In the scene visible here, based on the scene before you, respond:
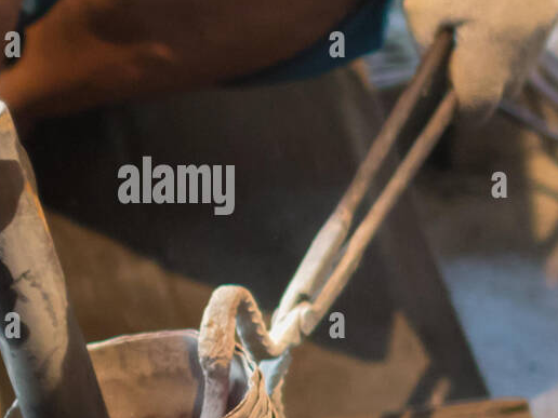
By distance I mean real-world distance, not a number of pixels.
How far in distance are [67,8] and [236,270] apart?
0.38 m

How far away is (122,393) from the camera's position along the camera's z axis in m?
0.98

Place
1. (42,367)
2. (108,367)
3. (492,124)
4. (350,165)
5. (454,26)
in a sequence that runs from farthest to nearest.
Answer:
1. (492,124)
2. (350,165)
3. (454,26)
4. (108,367)
5. (42,367)

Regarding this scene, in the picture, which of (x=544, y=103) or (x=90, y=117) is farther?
(x=544, y=103)

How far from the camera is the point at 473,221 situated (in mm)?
1752

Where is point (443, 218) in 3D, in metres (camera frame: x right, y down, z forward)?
(0.25, 0.02, 1.76)

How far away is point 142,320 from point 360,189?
0.33m

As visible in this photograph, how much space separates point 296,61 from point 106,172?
28 centimetres

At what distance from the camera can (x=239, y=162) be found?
1525 millimetres

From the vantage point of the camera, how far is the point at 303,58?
1.37 m

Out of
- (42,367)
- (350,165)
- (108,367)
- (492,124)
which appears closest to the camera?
(42,367)

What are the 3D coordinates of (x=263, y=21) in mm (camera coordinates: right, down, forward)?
(-19, -214, 1293)

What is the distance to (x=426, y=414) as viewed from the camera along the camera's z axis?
1.21 m

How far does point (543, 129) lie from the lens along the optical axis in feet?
5.67

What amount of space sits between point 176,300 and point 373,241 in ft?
0.84

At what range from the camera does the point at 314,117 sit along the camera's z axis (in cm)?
156

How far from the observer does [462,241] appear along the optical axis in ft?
5.66

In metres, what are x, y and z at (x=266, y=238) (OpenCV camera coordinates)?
(-0.02, 0.04, 1.44)

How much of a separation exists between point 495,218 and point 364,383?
0.53 m

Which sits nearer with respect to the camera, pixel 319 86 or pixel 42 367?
pixel 42 367

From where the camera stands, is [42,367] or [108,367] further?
[108,367]

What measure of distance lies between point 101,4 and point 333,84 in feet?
1.40

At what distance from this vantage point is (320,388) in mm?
1295
